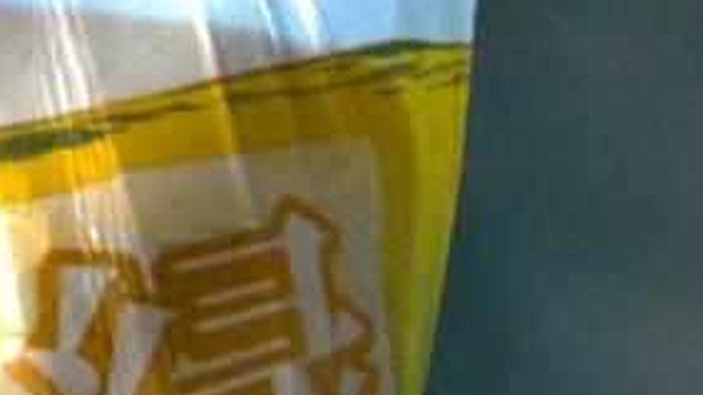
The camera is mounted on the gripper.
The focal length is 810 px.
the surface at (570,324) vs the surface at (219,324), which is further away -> surface at (570,324)
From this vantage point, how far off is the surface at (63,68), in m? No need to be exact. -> 0.05
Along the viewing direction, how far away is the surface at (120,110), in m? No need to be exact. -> 0.06
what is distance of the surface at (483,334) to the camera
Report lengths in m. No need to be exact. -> 0.11
